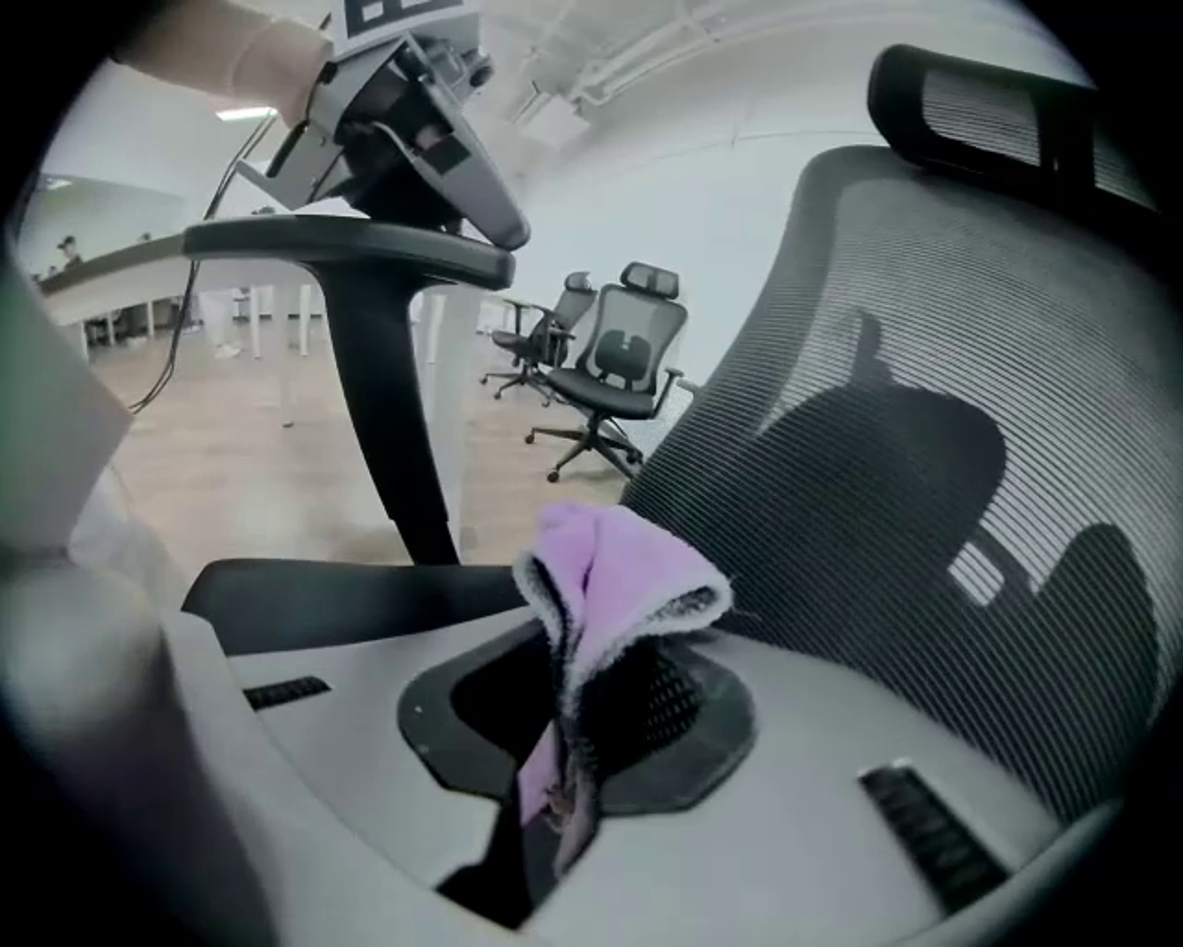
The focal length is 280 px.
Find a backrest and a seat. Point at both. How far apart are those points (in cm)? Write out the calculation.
Backrest: at (638, 317), depth ≈ 144.6 cm
Seat: at (621, 370), depth ≈ 153.2 cm
Difference in the image plane ≈ 30.8 cm
Depth difference = 153.2 - 144.6 = 8.6 cm
Total distance = √(difference in the image plane² + depth difference²) = √(30.8² + 8.6²) = 32.0 cm
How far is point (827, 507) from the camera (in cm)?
13.1
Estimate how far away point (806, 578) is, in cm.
13.1
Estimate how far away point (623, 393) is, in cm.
131.5
